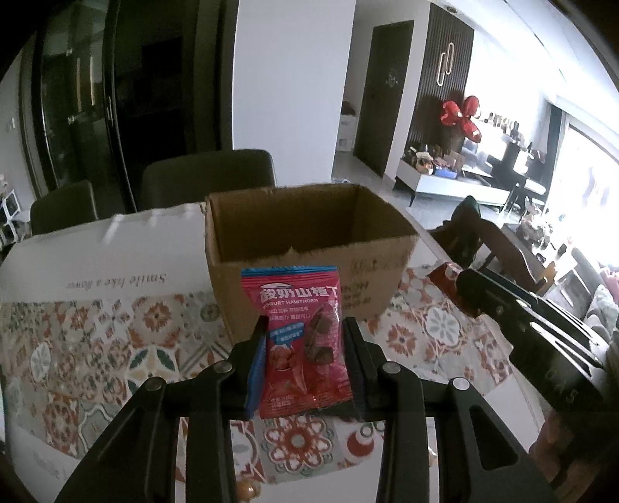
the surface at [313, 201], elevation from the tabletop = 12.4 centimeters
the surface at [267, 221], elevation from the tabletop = 10.1 centimeters
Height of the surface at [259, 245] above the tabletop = 5.9 centimeters
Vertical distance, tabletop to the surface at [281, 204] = 12.5 centimeters
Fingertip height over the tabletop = 18.0 centimeters
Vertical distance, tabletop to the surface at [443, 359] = 0.0 centimeters
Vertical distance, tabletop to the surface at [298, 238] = 6.2 centimeters
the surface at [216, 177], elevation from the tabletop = 4.6 centimeters
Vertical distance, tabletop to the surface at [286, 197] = 13.5 centimeters
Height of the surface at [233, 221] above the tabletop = 10.8 centimeters
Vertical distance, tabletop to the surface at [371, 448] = 0.0 centimeters
